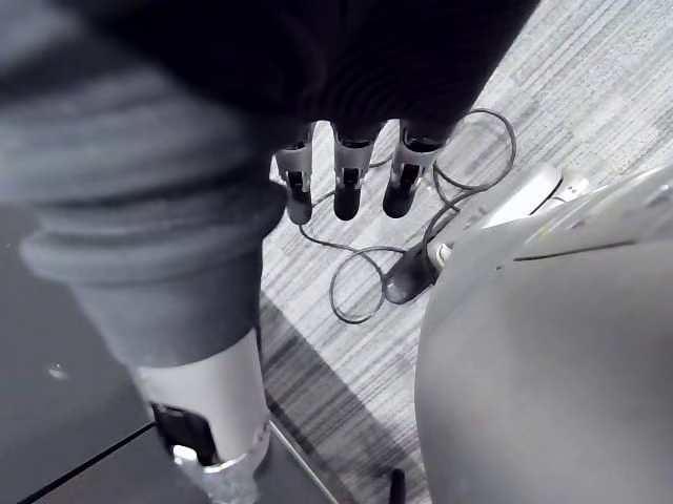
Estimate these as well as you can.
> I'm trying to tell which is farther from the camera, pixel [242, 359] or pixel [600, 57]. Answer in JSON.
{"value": "pixel [600, 57]"}
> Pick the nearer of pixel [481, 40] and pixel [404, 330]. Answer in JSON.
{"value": "pixel [481, 40]"}
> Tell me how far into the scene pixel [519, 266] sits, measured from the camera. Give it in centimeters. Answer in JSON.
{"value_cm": 13.0}
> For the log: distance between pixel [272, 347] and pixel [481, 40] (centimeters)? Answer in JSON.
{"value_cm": 60.8}
